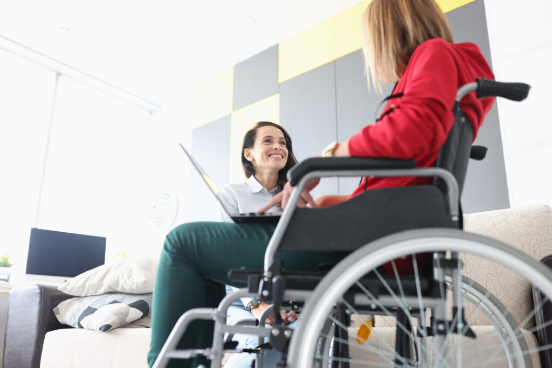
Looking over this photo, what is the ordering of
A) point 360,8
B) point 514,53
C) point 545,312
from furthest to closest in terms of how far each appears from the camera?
1. point 360,8
2. point 514,53
3. point 545,312

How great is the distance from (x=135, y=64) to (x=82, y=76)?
0.60 m

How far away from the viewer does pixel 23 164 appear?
378 centimetres

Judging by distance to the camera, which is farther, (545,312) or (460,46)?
(545,312)

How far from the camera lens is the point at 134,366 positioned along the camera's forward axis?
1.81m

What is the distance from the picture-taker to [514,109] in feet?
7.52

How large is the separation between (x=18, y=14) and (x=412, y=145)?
3.68m

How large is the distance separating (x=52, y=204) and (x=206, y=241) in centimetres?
352

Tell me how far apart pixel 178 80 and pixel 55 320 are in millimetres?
2812

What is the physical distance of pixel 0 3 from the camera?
326cm

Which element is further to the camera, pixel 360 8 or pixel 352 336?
pixel 360 8

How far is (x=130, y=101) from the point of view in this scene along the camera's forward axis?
470 centimetres

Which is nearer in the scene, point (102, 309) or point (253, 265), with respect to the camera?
point (253, 265)

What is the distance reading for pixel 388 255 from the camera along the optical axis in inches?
27.5

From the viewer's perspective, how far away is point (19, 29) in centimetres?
355

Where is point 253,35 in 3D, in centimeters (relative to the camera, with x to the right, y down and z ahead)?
(-19, -126, 363)

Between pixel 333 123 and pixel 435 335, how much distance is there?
252 centimetres

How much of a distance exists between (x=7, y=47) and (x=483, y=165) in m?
3.92

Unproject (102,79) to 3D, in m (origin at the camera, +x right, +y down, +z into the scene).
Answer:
(-1.76, -1.06, 4.34)

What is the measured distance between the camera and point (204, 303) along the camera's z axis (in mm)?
1098

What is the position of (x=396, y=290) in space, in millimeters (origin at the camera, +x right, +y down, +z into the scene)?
(227, 201, 804)

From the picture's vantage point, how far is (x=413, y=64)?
900 mm

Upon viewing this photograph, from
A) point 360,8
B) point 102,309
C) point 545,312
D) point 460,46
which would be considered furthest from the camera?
point 360,8
